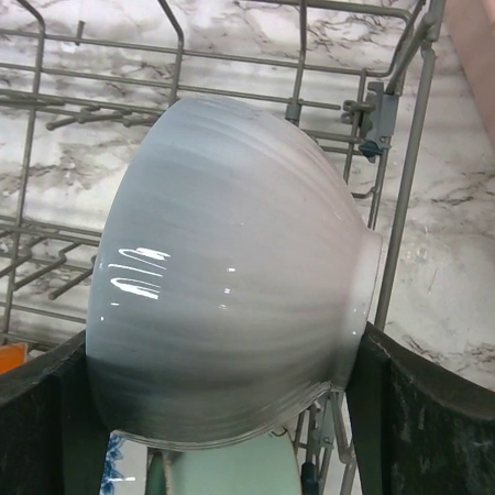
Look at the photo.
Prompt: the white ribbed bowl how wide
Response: 7.1 cm

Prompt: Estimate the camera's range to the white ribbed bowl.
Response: 10.0 cm

